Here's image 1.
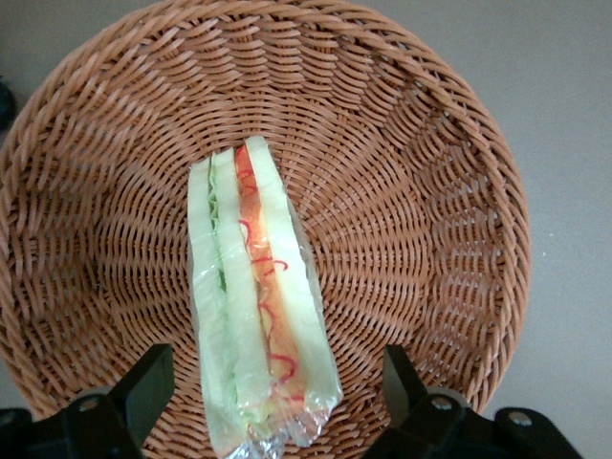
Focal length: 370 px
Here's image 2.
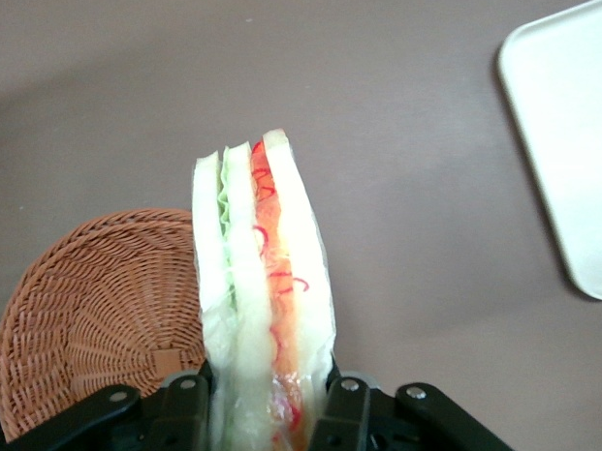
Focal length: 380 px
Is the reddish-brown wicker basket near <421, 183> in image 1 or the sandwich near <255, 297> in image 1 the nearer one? sandwich
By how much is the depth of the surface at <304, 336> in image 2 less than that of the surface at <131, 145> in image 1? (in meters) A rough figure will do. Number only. 0.10
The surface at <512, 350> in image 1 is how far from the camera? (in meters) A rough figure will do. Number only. 0.20
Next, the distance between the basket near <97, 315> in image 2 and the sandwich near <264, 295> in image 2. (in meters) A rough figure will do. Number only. 0.30
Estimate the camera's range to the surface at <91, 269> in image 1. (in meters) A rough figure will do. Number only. 0.24
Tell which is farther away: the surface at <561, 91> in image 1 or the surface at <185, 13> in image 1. surface at <561, 91> in image 1
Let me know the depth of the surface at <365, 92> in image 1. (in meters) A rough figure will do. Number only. 0.21
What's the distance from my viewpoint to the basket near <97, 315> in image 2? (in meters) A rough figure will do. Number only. 0.36
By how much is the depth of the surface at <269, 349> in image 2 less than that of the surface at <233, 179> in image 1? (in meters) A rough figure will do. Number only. 0.07
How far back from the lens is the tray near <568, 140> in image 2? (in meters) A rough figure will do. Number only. 0.35
